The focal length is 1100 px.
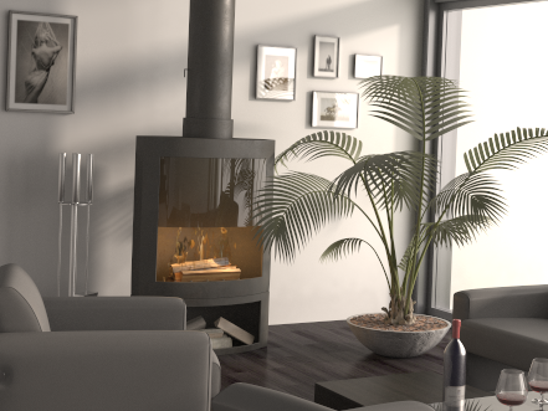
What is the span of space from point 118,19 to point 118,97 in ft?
1.55

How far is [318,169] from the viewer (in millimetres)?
7408

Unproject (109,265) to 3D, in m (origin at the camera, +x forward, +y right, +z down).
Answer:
(6.82, -0.99, 0.36)

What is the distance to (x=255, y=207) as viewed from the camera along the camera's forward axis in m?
6.46

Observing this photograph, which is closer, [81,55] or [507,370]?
[507,370]

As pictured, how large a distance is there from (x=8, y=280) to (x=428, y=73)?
4079 millimetres

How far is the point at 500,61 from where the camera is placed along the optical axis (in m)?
8.02

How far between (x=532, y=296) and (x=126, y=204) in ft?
8.46

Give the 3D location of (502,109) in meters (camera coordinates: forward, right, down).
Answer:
(8.07, 1.70, -0.71)

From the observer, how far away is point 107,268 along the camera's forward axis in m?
6.81

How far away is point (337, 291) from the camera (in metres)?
7.56

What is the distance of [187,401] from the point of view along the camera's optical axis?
13.9ft

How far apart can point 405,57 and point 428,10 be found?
1.20 ft

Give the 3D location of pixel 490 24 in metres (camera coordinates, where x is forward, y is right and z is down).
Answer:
(7.94, 1.59, -1.33)

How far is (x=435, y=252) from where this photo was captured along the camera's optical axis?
771cm

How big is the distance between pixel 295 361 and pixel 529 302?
1414mm

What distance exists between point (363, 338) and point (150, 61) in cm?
213

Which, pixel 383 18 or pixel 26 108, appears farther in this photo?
pixel 383 18

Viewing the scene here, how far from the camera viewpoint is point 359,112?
296 inches

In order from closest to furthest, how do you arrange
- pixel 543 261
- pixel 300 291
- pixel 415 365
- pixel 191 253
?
pixel 415 365 → pixel 191 253 → pixel 300 291 → pixel 543 261

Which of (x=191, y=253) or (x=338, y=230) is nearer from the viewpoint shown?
(x=191, y=253)

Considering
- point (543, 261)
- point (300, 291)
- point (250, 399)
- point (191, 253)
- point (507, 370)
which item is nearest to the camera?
point (250, 399)

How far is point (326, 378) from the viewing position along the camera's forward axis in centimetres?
591
